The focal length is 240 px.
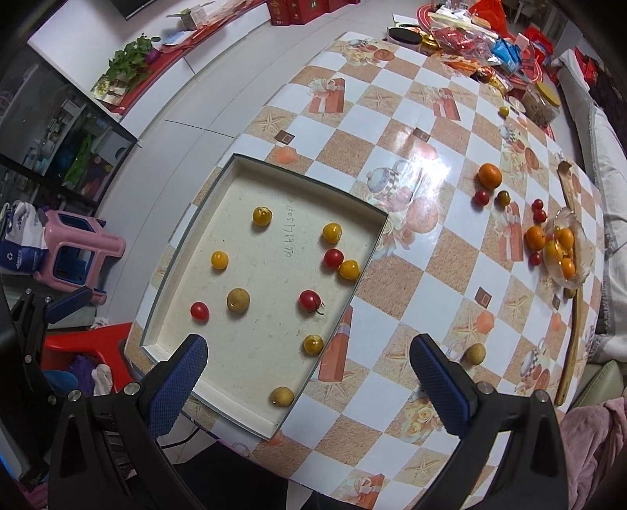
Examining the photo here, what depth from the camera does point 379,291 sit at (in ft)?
0.879

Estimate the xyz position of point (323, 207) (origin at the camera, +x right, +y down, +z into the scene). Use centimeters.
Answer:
(2.0, -7.2, 28.5)

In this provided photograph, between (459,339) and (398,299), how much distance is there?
9.9cm

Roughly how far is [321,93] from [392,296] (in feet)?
1.076

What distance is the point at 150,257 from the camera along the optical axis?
0.952m

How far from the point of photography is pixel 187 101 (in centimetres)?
108.0

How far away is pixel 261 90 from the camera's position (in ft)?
3.317

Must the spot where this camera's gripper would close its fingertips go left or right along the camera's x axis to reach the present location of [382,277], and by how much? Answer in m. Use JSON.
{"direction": "right", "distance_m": 0.086}

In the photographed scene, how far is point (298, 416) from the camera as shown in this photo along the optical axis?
255 mm

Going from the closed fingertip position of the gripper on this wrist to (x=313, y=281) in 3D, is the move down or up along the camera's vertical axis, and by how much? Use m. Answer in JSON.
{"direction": "up", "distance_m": 0.021}

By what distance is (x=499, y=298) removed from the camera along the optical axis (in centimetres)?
24.4

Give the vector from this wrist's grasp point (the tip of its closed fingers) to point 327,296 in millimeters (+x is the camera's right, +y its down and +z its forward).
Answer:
(21, -4, 141)

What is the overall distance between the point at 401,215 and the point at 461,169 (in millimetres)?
131

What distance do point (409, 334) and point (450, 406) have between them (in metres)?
0.202

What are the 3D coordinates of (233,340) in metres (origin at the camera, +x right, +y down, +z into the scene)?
(-0.090, 0.088, 0.273)

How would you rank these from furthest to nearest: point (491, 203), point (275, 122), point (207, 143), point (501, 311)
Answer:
point (207, 143) → point (275, 122) → point (491, 203) → point (501, 311)

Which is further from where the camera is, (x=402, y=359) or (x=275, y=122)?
(x=275, y=122)

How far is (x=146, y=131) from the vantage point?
3.403ft

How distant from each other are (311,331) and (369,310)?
0.229 feet

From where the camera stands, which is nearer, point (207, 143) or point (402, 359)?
point (402, 359)

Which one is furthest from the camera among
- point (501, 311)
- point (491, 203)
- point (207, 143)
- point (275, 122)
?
point (207, 143)

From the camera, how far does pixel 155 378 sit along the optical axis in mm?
71

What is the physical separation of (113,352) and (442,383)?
1.047 metres

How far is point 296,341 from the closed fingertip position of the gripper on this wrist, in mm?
146

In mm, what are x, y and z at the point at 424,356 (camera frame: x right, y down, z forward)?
(51, 38, 91)

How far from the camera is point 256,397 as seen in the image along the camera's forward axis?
26.1 centimetres

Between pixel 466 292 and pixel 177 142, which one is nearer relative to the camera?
pixel 466 292
